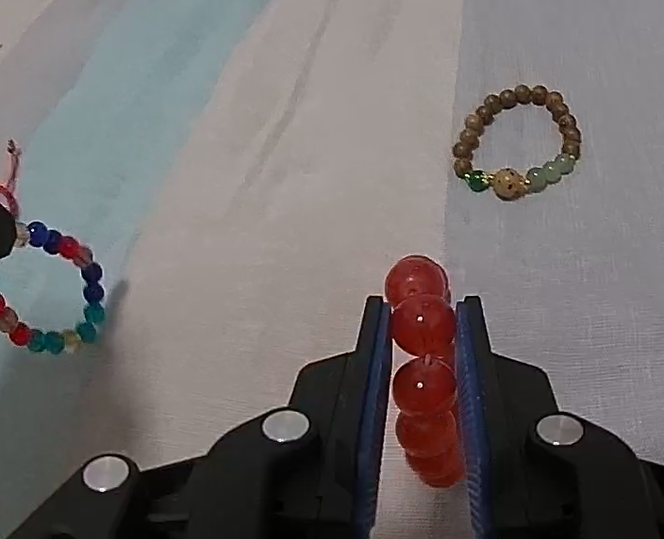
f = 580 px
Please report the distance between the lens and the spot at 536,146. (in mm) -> roughly 236 mm
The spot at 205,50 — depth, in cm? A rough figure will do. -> roughly 36 cm
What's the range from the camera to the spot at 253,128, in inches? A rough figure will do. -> roughly 12 in
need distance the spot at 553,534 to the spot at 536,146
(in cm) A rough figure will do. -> roughly 20 cm
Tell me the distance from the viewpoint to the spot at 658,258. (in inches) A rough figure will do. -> roughly 8 in
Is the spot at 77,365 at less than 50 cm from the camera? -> yes
